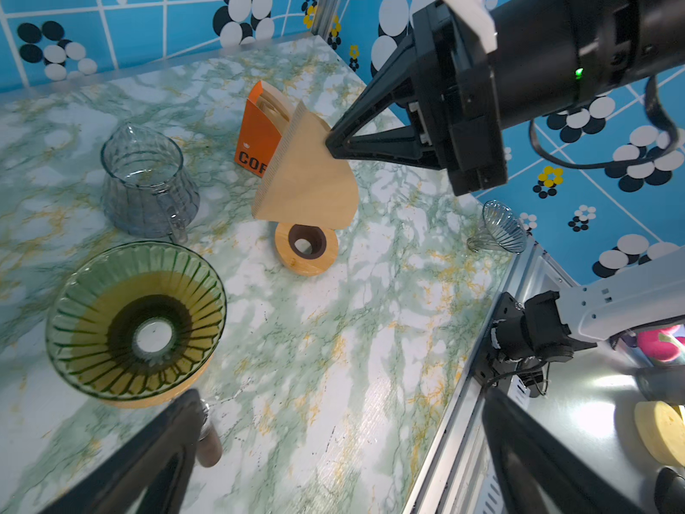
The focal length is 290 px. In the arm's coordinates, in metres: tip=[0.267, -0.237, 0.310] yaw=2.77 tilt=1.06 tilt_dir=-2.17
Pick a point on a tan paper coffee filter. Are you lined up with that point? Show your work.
Tan paper coffee filter: at (307, 189)
Spot straight below the gripper: (238, 422)
Error right in the image ≈ 0.005 m
Error up in the image ≈ 0.146 m
Image right, in the arm's axes = (cos(yaw), sin(yaw)) = (cos(2.77), sin(2.77)) = (-0.932, 0.363)
Image up, in the arm's axes = (-sin(yaw), cos(yaw)) = (-0.363, -0.932)
Move = error right × image right + error up × image up = 0.005 × (-0.932, 0.363) + 0.146 × (-0.363, -0.932) = (-0.058, -0.134) m
New position = tip + move = (0.267, -0.237) + (-0.058, -0.134) = (0.209, -0.371) m
Distance to move = √((-0.058)² + (-0.134)²) = 0.146 m
Lined up (within 0.02 m)? 0.146 ≥ 0.02, so no
